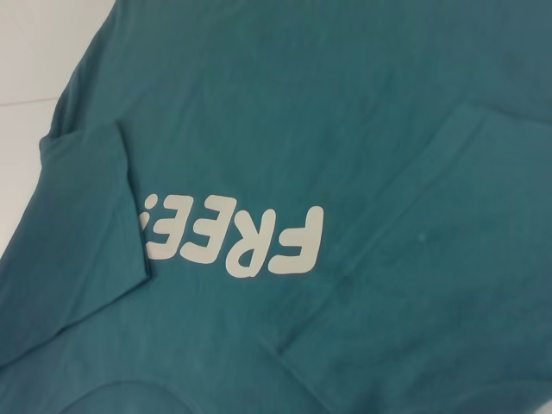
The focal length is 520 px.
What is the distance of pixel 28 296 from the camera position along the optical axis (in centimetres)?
44.8

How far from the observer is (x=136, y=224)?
423mm

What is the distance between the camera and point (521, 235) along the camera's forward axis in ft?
0.900

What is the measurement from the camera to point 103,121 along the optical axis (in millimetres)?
520

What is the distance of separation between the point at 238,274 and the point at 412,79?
0.178 metres

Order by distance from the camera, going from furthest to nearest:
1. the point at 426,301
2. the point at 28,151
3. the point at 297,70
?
1. the point at 28,151
2. the point at 297,70
3. the point at 426,301

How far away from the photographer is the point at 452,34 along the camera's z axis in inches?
14.20

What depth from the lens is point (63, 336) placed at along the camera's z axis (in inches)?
15.90

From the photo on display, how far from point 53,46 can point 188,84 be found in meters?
0.276

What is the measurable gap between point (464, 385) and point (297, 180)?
17.1 cm

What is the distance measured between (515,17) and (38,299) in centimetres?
41.8

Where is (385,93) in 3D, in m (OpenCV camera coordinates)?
(0.072, -0.080, 0.365)

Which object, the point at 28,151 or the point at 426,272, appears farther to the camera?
the point at 28,151

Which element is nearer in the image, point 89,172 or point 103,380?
point 103,380

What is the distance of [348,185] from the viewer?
342 millimetres

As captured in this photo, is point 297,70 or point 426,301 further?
point 297,70

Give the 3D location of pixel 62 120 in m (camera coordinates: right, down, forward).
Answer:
(-0.230, -0.093, 0.555)

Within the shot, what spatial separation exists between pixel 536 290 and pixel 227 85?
29.8cm

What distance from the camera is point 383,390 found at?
27.1 centimetres

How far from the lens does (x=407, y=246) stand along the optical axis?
0.302m

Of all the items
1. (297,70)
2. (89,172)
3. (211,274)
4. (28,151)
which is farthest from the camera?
(28,151)

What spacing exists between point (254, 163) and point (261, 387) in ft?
0.539

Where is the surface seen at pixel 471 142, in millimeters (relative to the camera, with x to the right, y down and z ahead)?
(114, -40, 314)
